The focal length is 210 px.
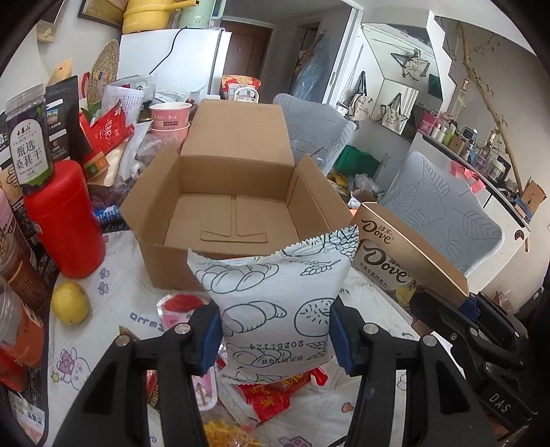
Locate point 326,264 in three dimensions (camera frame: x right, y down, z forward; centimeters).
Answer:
(2.5, 1.5, 9.8)

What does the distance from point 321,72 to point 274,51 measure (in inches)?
67.94

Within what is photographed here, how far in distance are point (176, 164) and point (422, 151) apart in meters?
1.683

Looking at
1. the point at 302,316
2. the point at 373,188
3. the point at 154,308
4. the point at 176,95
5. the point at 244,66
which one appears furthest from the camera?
the point at 244,66

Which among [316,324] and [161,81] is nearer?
[316,324]

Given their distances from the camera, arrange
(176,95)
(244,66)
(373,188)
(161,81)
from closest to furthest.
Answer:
(176,95) < (161,81) < (373,188) < (244,66)

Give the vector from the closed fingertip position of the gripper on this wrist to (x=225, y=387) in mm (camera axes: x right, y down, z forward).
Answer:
(-50, 124, 40)

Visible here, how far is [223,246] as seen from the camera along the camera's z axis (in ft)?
1.071

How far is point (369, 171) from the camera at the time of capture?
201.2 centimetres

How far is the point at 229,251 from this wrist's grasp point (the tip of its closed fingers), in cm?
20.5

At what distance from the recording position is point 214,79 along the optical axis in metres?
0.744

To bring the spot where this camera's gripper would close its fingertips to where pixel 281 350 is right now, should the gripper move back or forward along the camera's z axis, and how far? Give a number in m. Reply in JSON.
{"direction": "back", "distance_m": 0.030}

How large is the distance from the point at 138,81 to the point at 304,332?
623mm

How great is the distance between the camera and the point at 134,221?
18.9 centimetres

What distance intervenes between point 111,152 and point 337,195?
432mm

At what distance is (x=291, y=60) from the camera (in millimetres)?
2217

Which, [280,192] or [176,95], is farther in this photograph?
[176,95]

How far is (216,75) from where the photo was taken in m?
0.733

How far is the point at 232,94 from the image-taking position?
2.302ft

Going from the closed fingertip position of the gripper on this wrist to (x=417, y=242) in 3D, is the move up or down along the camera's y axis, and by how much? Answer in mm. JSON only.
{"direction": "up", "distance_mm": 29}

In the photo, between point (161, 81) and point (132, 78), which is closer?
point (132, 78)

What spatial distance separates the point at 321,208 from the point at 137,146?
34.7 centimetres

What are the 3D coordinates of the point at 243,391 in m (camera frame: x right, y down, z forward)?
(-0.030, 0.157, 0.165)

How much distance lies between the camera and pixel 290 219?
1.372 ft

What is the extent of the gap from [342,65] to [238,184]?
1.794m

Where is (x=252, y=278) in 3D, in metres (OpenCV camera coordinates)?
(-0.009, 0.019, 0.088)

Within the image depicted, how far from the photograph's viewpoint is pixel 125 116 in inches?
12.60
